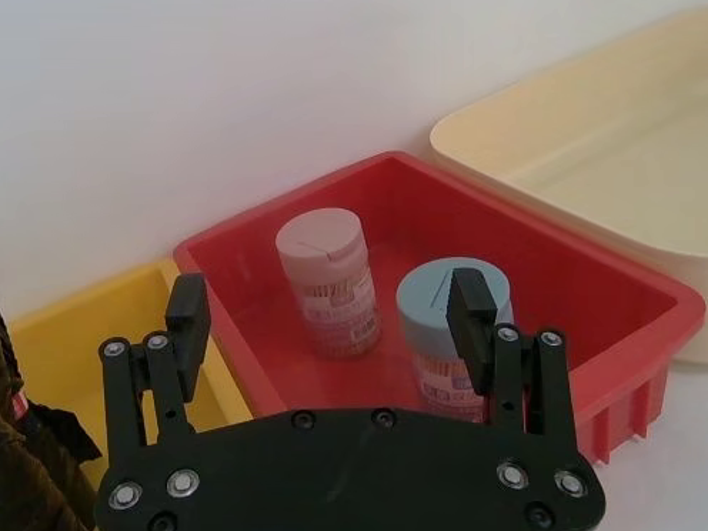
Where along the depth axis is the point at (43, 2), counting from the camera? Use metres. about 0.29 m
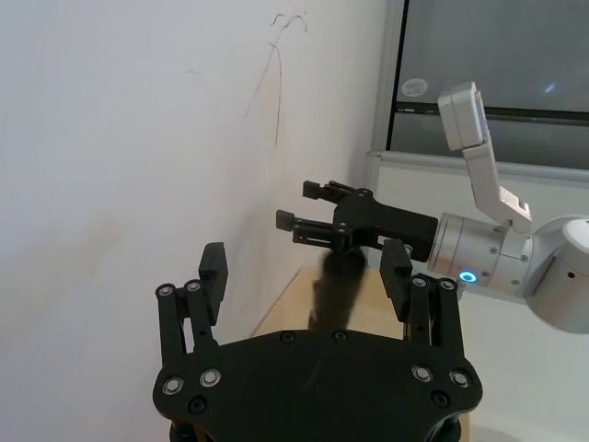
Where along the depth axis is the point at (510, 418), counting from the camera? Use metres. about 0.62 m
